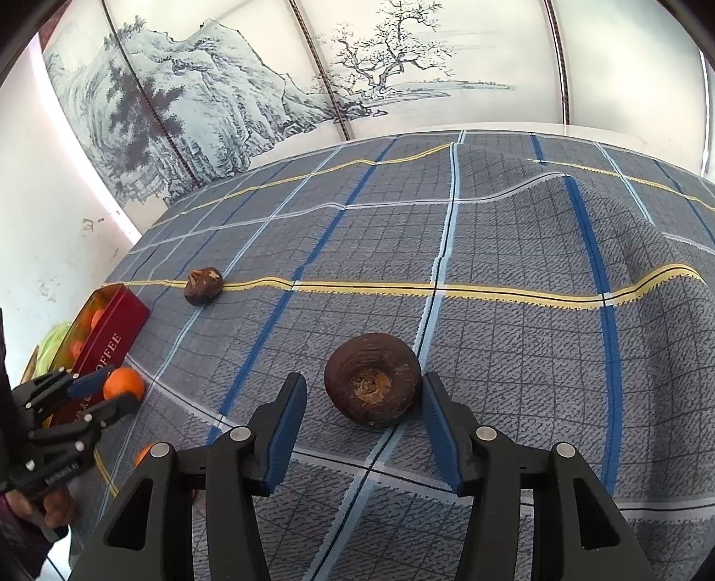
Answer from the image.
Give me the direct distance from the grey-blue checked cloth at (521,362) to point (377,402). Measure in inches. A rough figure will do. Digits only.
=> 3
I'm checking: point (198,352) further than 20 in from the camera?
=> no
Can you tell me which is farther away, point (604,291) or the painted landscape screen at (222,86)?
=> painted landscape screen at (222,86)
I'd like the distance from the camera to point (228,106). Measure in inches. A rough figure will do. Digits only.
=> 22
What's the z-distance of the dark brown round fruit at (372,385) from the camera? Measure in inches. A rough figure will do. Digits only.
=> 4
